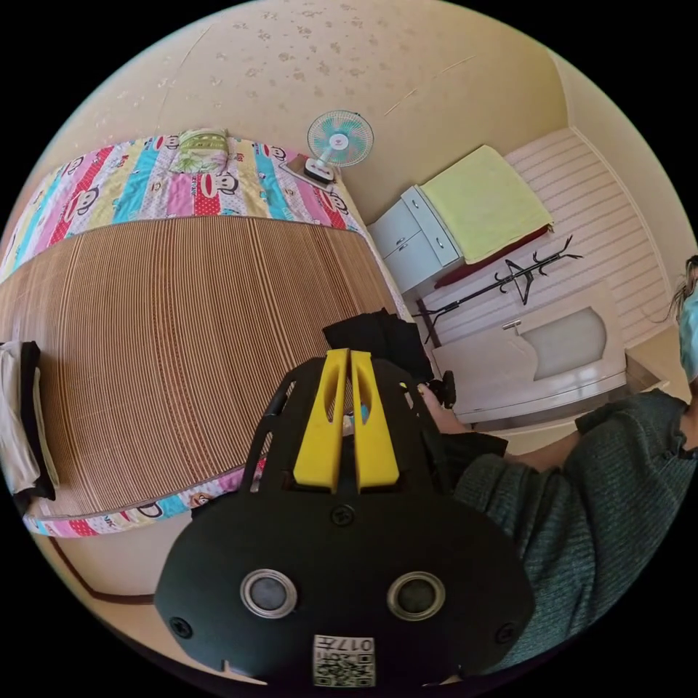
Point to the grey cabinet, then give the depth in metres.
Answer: [411, 240], 1.9 meters
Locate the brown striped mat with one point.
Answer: [174, 327]
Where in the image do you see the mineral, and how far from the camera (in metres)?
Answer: Mineral not visible.
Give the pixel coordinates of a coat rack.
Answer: [509, 280]
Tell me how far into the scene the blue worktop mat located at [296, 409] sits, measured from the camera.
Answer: Not found.
